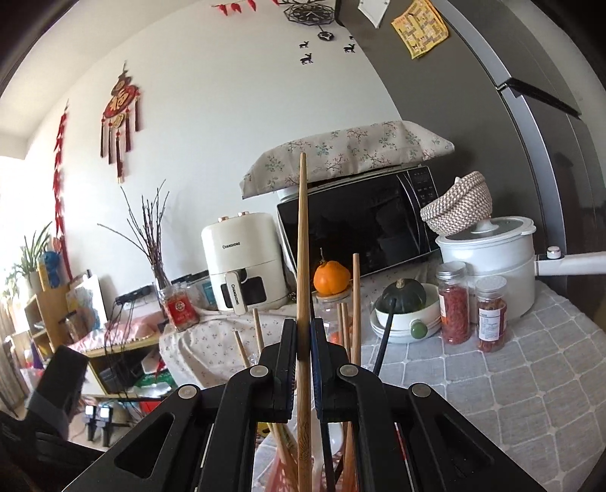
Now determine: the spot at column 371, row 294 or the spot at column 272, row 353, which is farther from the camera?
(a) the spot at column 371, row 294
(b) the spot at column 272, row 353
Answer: a
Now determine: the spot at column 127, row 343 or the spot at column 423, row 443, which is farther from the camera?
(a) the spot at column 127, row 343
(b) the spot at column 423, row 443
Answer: a
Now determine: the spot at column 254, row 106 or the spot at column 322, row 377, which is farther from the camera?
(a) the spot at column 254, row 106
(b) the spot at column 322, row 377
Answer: a
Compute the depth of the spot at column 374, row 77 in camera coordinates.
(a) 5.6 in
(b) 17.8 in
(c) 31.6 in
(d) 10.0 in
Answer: c
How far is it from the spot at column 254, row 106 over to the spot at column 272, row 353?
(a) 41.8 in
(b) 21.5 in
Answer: a
